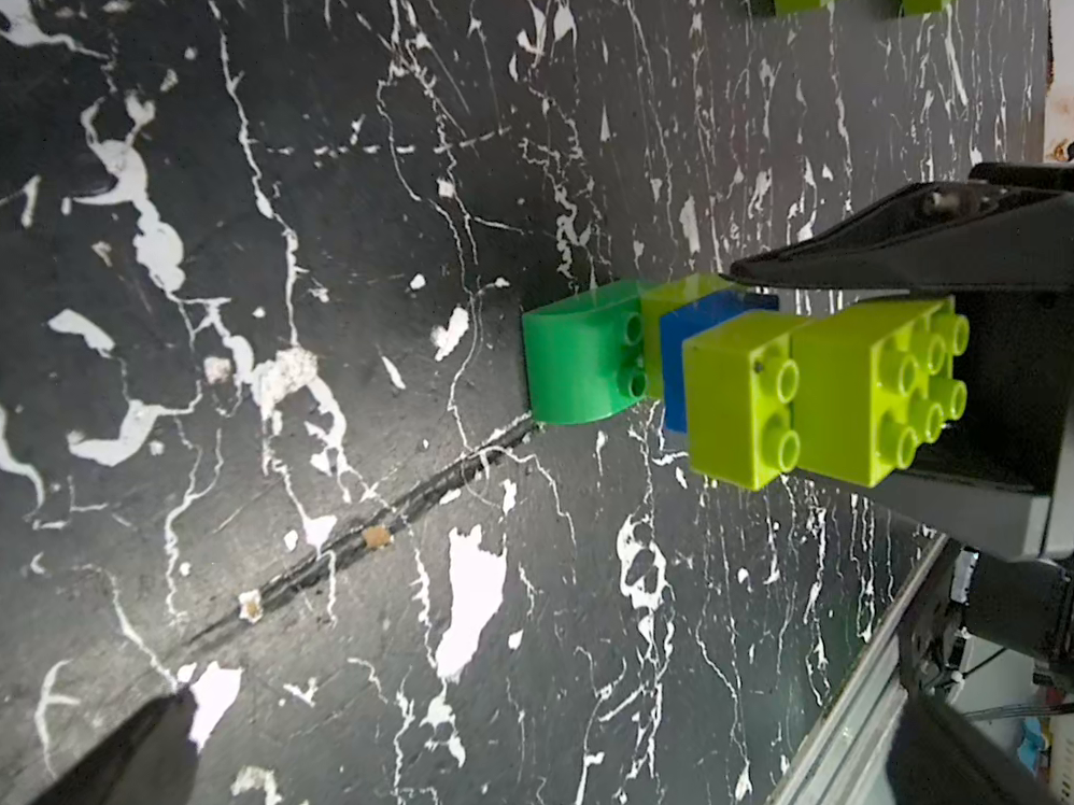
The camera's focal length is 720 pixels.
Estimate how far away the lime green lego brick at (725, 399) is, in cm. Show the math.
Real span ≈ 2.4 cm
Edge pixels: (686, 399), (792, 400)
Apparent span = √((792 - 686)² + (400 - 399)²) = 106 px
Distance = focal length · real span / apparent span = 720 · 2.4 / 106 = 16.3 cm
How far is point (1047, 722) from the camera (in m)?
0.770
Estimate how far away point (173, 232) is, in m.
0.143
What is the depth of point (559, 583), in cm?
23.3
